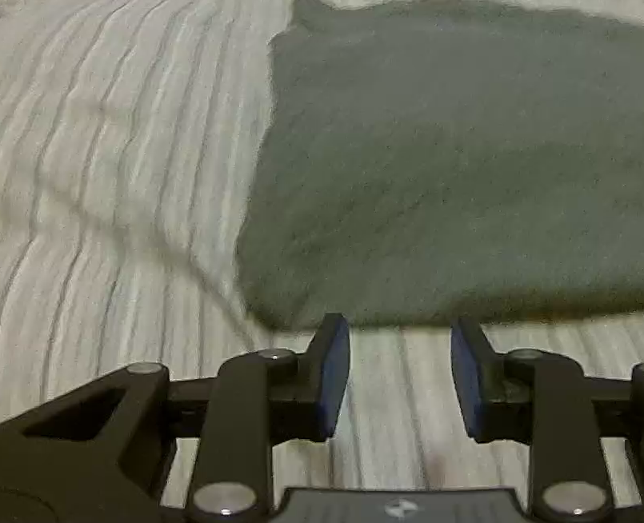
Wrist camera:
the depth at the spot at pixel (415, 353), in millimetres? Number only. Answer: 228
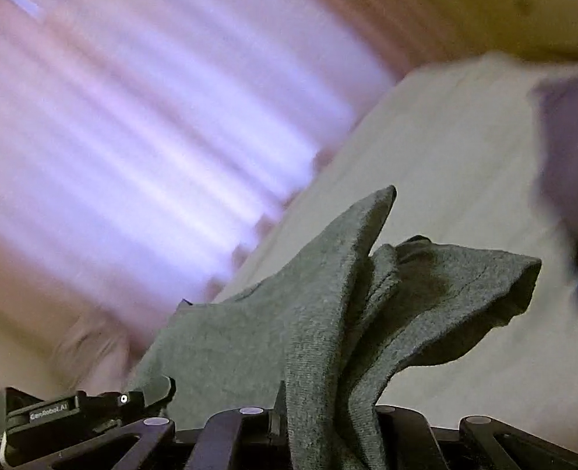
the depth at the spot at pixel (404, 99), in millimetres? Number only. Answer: 1225
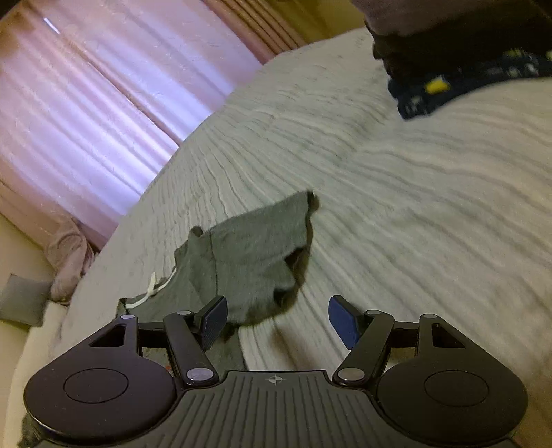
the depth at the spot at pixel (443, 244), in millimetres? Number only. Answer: 134
